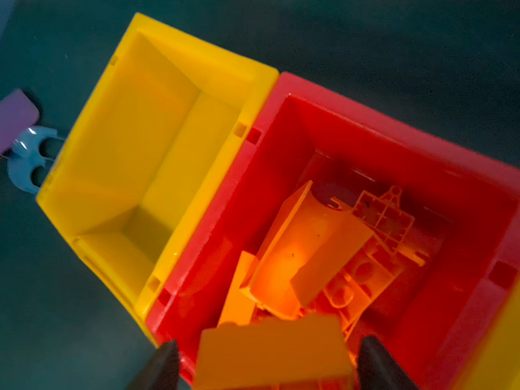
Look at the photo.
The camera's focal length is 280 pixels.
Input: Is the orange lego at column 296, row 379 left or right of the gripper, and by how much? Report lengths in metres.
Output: 0.013 to the right
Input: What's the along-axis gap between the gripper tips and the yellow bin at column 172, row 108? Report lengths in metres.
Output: 0.199
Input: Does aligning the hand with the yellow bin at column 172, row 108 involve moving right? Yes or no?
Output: no
